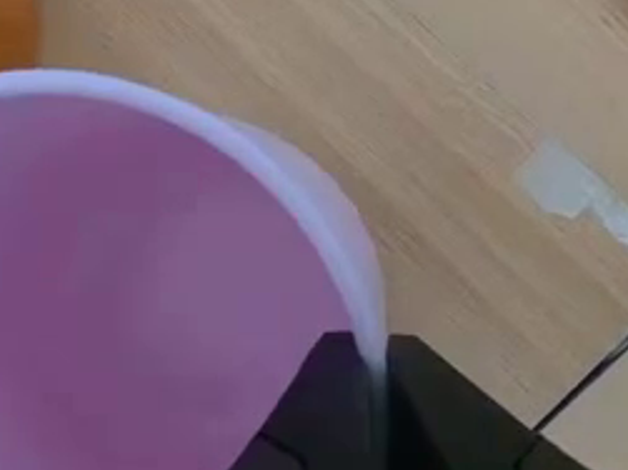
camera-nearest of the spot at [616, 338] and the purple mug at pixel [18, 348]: the purple mug at pixel [18, 348]
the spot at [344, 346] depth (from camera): 3.9in
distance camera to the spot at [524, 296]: 9.6in
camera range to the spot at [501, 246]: 9.6in
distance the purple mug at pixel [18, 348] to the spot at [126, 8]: 5.7in
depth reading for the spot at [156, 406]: 6.4in
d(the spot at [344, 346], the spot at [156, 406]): 3.0in
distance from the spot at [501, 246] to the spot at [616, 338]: 1.7in
